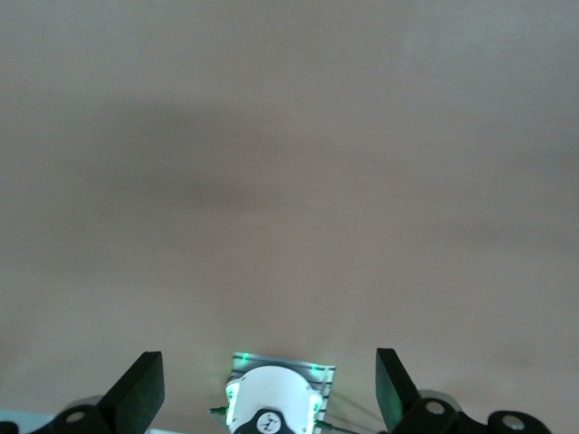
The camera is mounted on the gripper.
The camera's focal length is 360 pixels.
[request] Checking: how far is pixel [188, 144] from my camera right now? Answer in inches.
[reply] 20.5
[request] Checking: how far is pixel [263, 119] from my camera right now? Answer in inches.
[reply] 19.5
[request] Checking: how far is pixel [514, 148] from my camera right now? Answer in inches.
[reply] 19.0
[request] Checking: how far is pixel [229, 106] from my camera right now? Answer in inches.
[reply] 19.4
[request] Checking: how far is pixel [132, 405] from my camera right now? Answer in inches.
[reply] 4.8
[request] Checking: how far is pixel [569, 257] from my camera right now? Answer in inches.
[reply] 21.2
